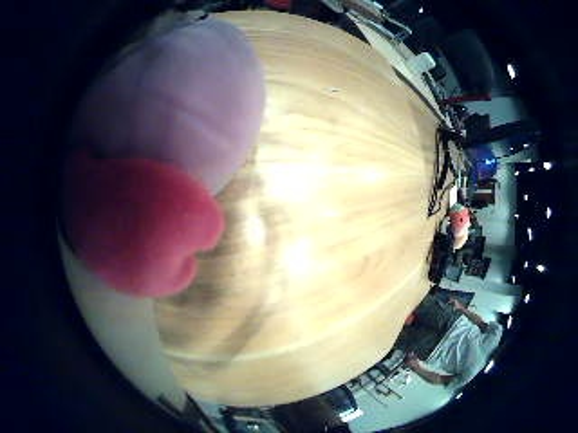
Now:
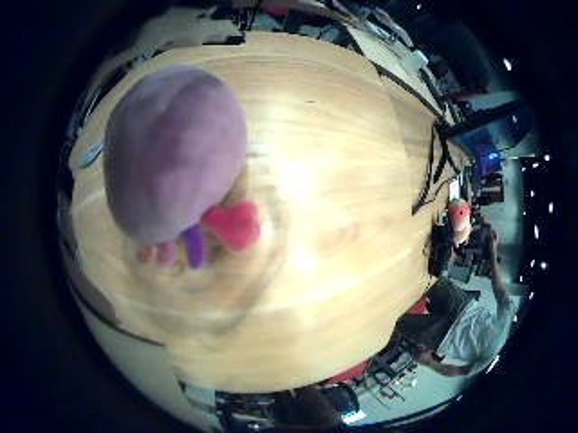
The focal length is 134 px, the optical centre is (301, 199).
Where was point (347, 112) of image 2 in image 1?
[373, 110]
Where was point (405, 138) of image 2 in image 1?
[416, 142]
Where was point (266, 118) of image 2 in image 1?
[272, 105]
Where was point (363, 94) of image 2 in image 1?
[386, 91]
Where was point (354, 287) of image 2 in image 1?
[370, 314]
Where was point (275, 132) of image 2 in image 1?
[286, 127]
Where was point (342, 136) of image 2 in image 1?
[370, 139]
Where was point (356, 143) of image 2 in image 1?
[384, 149]
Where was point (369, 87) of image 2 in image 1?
[389, 83]
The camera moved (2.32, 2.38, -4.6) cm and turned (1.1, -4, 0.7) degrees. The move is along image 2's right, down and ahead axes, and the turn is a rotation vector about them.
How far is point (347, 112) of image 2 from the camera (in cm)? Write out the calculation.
Match in image 1: (373, 110)
Lens distortion: too large to triangulate
Estimated depth: about 16.5 cm
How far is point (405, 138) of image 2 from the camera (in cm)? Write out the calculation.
Match in image 1: (416, 142)
Lens distortion: too large to triangulate
Estimated depth: about 27.1 cm
